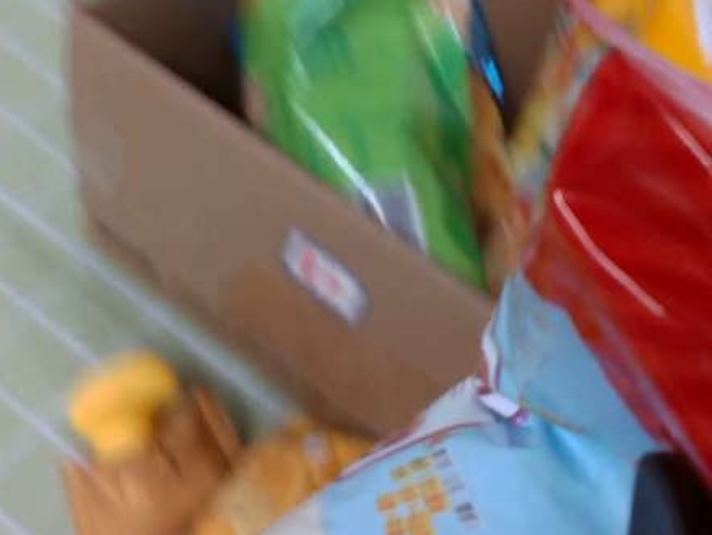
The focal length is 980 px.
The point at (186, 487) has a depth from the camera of 429 millimeters.
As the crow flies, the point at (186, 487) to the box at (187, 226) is 118 millimeters.
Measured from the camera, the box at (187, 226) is 459 millimeters away.
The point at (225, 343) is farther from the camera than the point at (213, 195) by 78 millimeters.
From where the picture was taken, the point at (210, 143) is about 403 millimeters away.
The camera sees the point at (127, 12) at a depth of 435 millimeters.
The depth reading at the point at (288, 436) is 451 millimeters.
